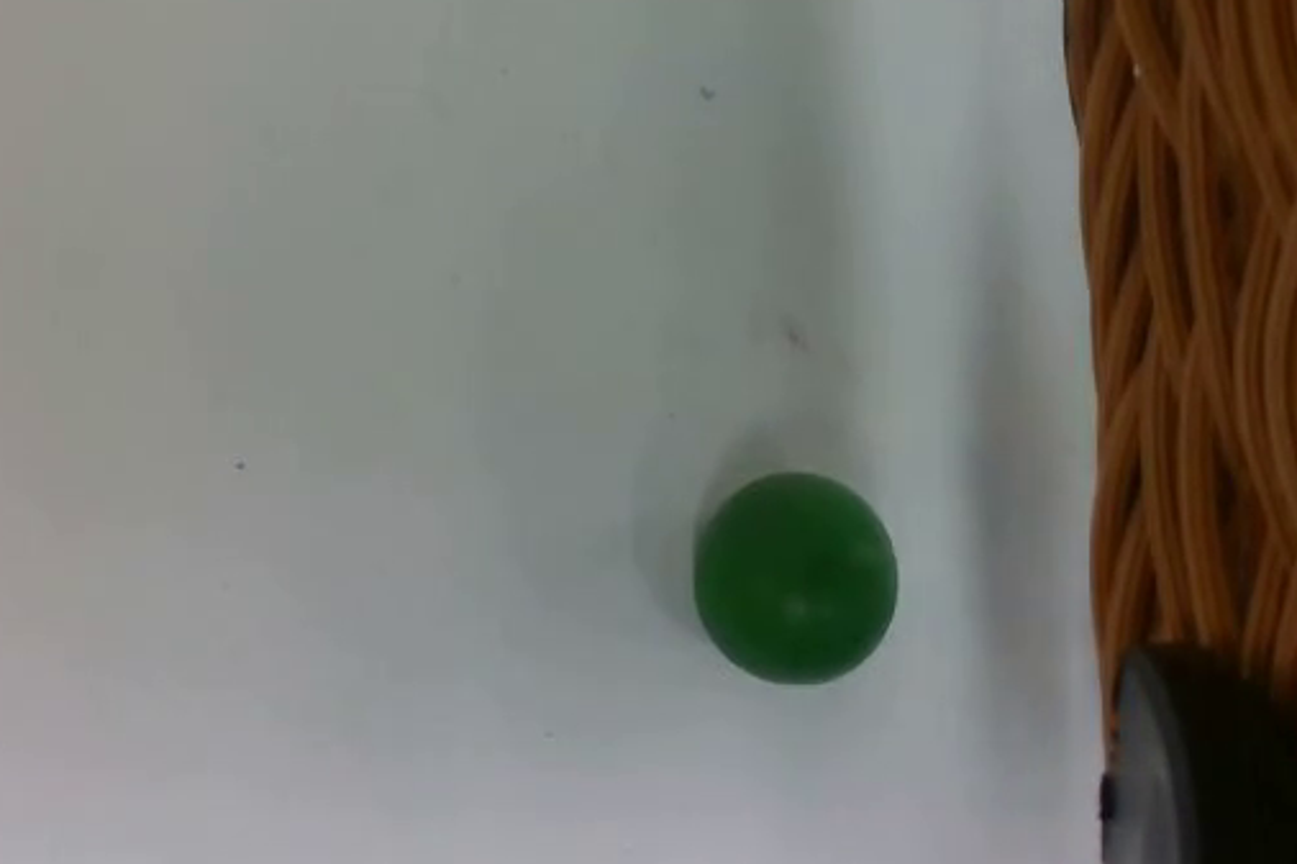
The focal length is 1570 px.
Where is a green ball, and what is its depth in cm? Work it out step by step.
Location: (793, 560)
Edge pixels: (795, 475), (795, 683)
Size in the image = 683 - 475 = 208 px
Real size ~ 4.4 cm
Depth = focal length * real size / size in the image = 1570 * 4.4 / 208 = 33.2 cm
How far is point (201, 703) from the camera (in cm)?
29.7
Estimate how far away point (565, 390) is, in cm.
33.8
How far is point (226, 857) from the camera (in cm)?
29.5
